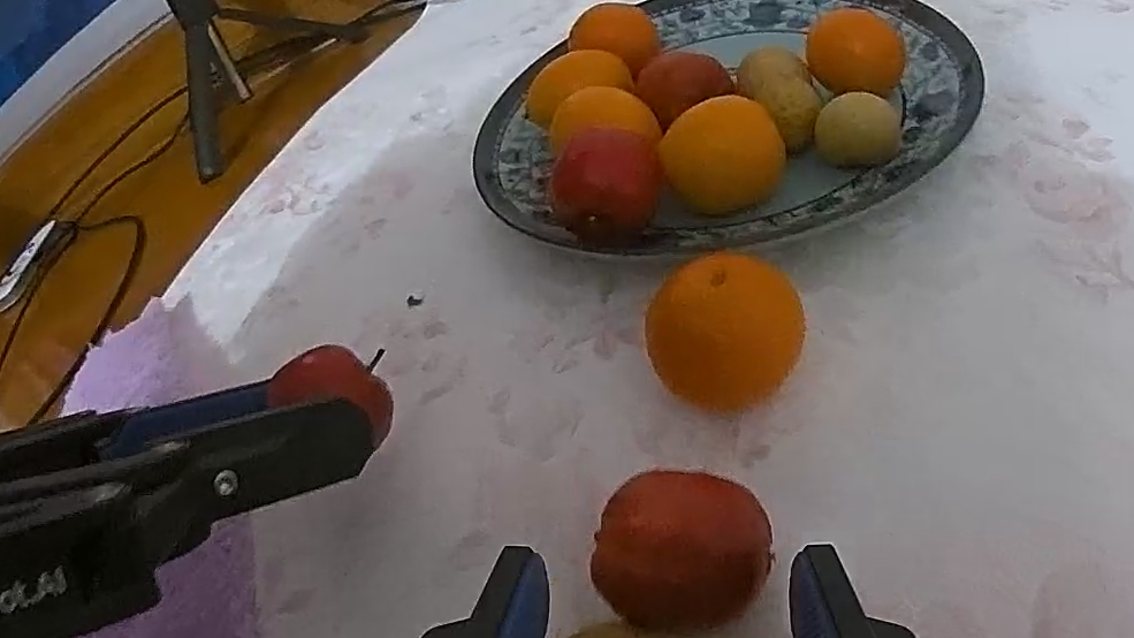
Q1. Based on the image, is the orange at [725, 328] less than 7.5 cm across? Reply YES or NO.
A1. YES.

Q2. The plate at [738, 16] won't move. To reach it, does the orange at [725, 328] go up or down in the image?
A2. Up.

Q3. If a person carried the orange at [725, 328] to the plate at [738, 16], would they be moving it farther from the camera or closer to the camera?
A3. Farther.

